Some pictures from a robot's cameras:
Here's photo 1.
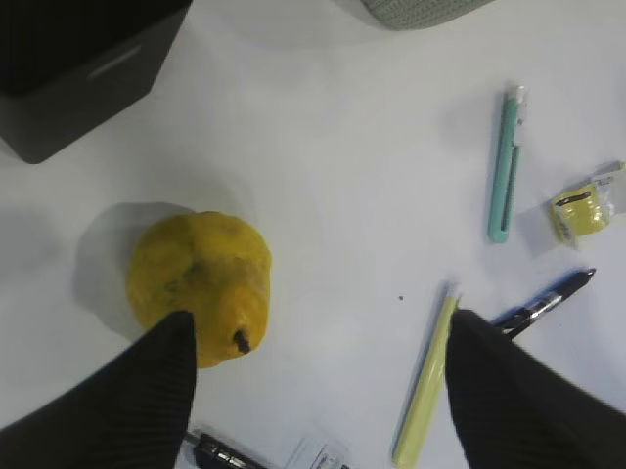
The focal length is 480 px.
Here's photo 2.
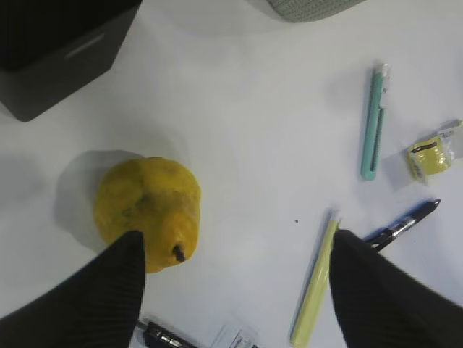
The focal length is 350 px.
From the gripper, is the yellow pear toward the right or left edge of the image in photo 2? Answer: Left
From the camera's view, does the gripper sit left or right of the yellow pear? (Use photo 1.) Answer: Right
